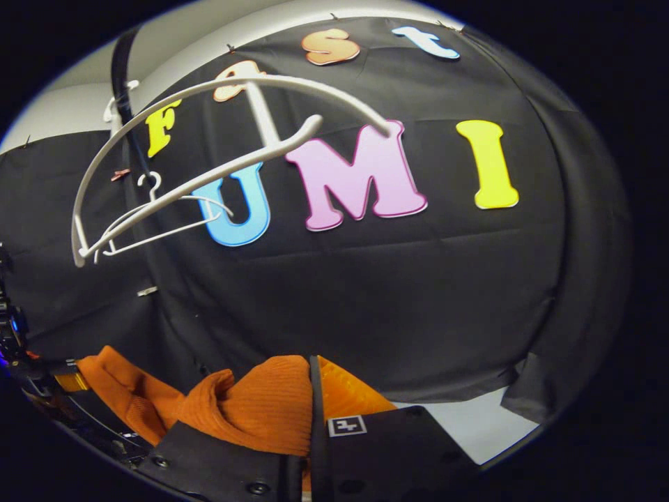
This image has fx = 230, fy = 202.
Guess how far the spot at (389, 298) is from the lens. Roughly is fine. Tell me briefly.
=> Looks like 62cm.
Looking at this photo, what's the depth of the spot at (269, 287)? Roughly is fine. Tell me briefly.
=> Somewhere near 71cm.
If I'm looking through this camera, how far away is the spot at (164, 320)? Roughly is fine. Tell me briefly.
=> The depth is 82cm.
